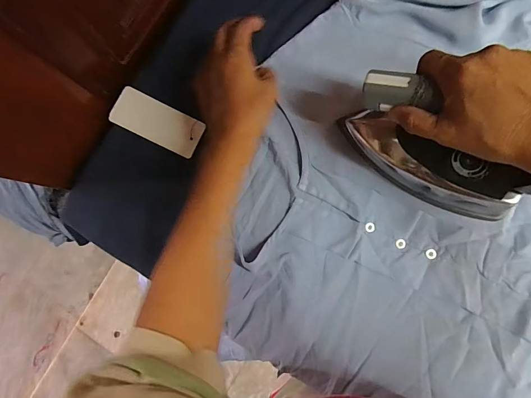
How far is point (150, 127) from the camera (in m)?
0.398
